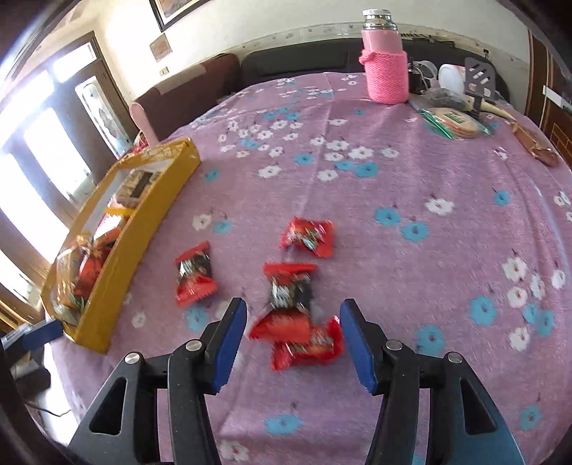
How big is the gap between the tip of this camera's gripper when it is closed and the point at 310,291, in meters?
0.022

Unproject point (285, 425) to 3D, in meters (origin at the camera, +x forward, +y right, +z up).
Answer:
(0.098, -0.004, -0.105)

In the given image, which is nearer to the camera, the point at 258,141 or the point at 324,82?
the point at 258,141

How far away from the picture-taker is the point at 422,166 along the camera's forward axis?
19.3 centimetres

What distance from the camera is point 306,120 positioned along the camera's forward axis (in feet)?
0.949

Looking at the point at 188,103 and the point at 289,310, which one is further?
the point at 188,103

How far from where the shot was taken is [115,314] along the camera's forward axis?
166 mm

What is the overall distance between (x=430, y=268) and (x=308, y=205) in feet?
0.381

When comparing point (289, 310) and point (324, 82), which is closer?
point (289, 310)

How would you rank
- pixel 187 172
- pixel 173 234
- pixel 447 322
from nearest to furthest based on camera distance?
pixel 447 322
pixel 173 234
pixel 187 172

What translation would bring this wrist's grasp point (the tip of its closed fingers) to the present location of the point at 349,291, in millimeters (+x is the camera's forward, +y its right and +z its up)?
(13, 38, 6)

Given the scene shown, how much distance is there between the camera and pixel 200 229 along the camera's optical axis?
8.34 inches

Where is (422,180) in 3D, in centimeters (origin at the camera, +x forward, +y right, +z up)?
(18.3, 12.8, 6.5)

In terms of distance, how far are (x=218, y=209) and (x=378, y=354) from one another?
0.673 feet

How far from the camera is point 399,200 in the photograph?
17.7 centimetres

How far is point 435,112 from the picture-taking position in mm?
238

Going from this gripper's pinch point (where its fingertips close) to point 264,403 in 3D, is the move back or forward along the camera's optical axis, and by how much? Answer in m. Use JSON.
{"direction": "back", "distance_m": 0.020}

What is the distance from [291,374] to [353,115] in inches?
13.16

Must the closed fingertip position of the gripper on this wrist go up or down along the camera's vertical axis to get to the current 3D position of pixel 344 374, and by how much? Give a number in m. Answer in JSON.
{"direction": "down", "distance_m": 0.039}

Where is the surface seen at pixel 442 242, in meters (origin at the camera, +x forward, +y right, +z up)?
(0.143, 0.117, 0.003)

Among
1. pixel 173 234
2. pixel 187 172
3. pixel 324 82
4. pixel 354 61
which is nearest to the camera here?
pixel 173 234

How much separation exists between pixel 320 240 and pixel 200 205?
152 millimetres

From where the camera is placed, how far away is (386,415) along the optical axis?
42 mm

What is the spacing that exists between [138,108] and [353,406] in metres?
1.528

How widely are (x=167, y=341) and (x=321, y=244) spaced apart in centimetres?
14.6

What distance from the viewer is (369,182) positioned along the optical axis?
7.70 inches

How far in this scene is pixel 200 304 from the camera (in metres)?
0.161
